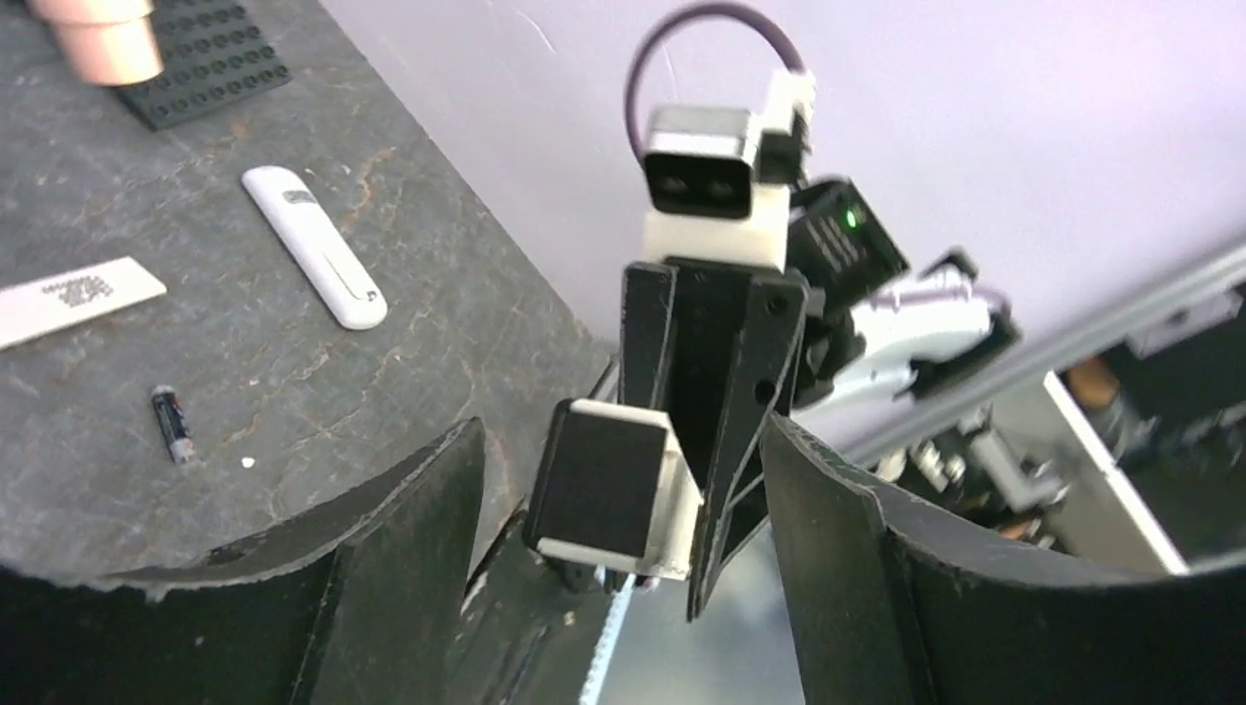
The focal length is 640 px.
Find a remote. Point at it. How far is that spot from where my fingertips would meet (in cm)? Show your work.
Where the fingertips would meet: pixel (623, 436), depth ~ 14.9 cm
Remote: pixel (291, 209), depth ~ 46.7 cm
Forward = object depth - fingertip depth = 46.7 - 14.9 = 31.8 cm
Right of the fingertips ~ -25.1 cm
Down from the fingertips ~ -12.6 cm
Straight-line distance = sqrt(forward**2 + right**2 + down**2) = sqrt(31.8**2 + (-25.1)**2 + (-12.6)**2) = 42.4 cm
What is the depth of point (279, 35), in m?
0.612
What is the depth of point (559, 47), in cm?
74.1
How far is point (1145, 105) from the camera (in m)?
0.645
